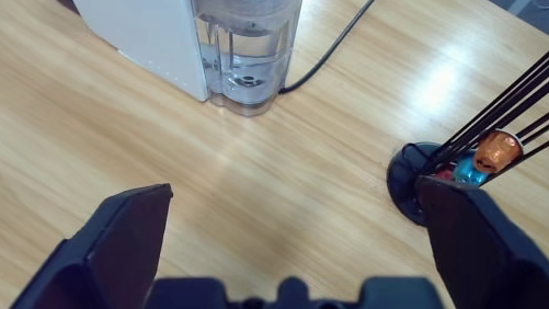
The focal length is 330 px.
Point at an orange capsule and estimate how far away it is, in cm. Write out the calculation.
Position in the image: (498, 150)
Endpoints: (483, 140), (508, 165)
Apparent size = √((508 - 483)² + (165 - 140)²) = 35 px
Real size ≈ 2.7 cm
Depth = focal length · real size / apparent size = 330 · 2.7 / 35 = 25.5 cm
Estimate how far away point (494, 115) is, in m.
0.27
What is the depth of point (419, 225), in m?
0.38
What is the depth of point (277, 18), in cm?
26.8
